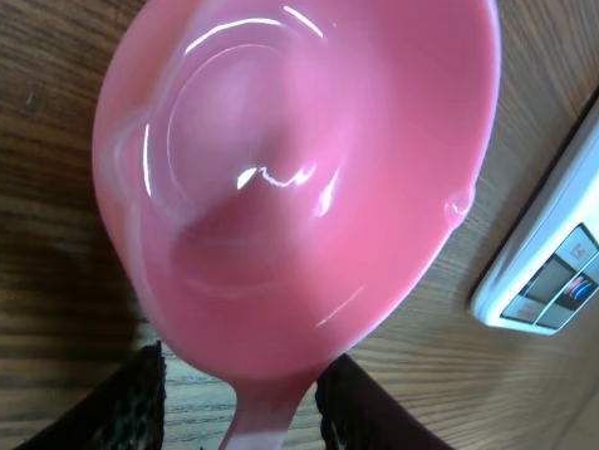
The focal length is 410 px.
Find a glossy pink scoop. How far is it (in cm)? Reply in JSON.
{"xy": [298, 186], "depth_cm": 9.3}
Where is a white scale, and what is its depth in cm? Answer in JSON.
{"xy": [574, 211], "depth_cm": 17.7}
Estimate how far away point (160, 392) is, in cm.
9.1
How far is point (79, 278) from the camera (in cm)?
8.2
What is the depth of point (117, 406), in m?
0.066
